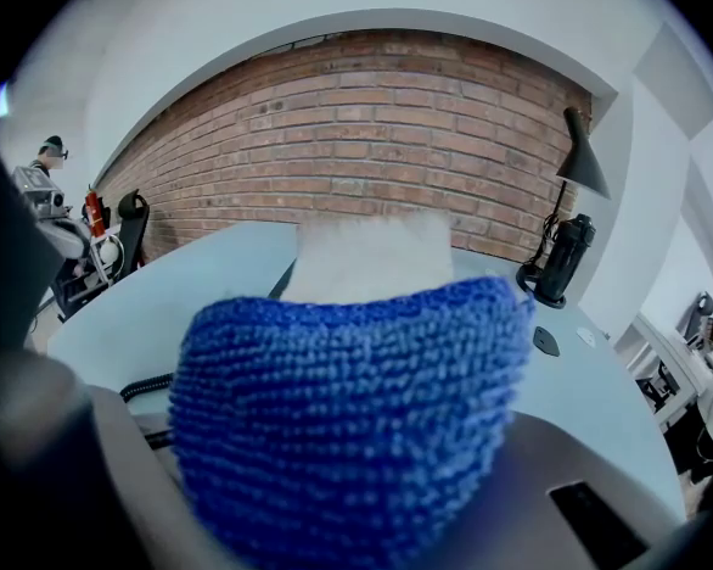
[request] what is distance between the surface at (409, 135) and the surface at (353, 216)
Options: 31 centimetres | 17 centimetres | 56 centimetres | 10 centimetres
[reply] 31 centimetres
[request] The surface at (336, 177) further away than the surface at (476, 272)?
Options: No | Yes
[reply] Yes
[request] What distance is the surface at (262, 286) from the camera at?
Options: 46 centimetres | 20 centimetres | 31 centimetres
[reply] 31 centimetres
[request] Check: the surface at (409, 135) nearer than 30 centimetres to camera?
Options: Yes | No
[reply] No
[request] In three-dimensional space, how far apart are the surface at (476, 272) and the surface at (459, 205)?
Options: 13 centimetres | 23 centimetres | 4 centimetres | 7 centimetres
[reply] 23 centimetres
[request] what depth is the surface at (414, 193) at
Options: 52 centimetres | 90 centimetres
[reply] 52 centimetres
